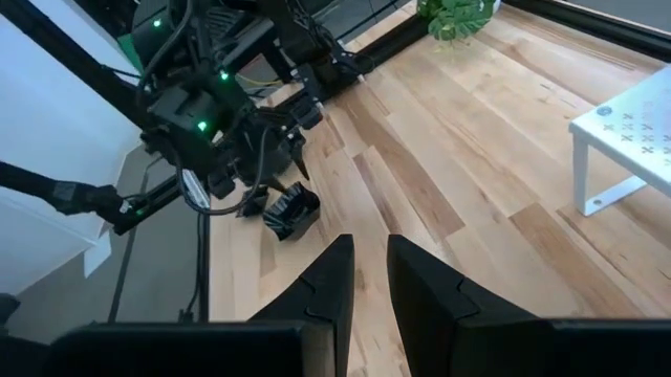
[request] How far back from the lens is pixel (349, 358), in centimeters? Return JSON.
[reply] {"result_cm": 39.0}
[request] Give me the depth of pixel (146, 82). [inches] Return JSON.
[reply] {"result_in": 14.6}
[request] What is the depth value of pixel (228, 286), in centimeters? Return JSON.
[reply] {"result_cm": 55.2}
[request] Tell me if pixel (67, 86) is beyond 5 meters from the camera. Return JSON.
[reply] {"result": false}
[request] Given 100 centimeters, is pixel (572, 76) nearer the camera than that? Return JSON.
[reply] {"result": true}
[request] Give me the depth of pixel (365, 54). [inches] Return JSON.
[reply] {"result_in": 29.9}
